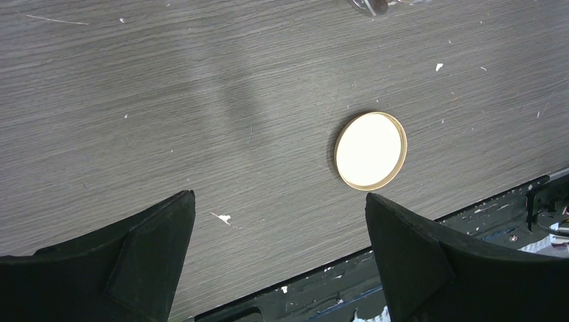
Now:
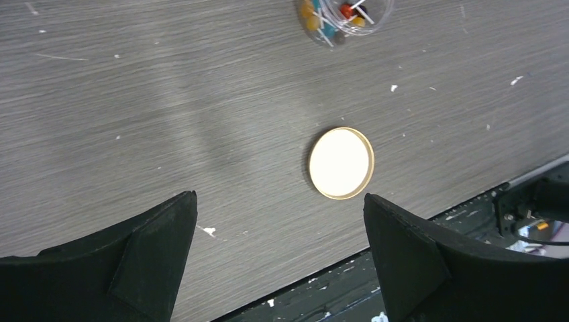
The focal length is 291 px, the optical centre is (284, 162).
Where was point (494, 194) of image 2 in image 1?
[530, 187]
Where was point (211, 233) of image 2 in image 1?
[226, 220]
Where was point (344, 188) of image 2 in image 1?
[371, 178]
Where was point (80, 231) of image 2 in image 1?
[89, 215]
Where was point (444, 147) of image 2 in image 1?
[485, 136]
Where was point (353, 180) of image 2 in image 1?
[381, 169]
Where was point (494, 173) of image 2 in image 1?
[535, 165]
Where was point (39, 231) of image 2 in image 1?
[45, 214]
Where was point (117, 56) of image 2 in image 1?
[122, 20]
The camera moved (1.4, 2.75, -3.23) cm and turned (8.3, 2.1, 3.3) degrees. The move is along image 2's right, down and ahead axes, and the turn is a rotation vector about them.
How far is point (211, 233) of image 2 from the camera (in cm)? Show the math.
In image 1: (226, 220)
Lens distortion: small
Corrected for the turn = (226, 220) rotated by (-8.3, -2.1, -3.3) degrees = (217, 270)
Parallax in y = 270 - 233 = 37 px
Pixels from centre = 270 - 162 = 108 px
Depth = (focal length * move down - pixels from centre * move ahead) / parallax = (291 * 2.75 - 108 * (-3.23)) / 37 = (800.25 - (-348.84)) / 37 = 1149.09 / 37 = 31.1 cm
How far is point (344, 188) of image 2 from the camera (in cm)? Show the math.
In image 1: (371, 178)
Lens distortion: small
Corrected for the turn = (371, 178) rotated by (-8.3, -2.1, -3.3) degrees = (363, 216)
Parallax in y = 216 - 188 = 28 px
Pixels from centre = 216 - 162 = 54 px
Depth = (focal length * move down - pixels from centre * move ahead) / parallax = (291 * 2.75 - 54 * (-3.23)) / 28 = (800.25 - (-174.42)) / 28 = 974.67 / 28 = 34.8 cm
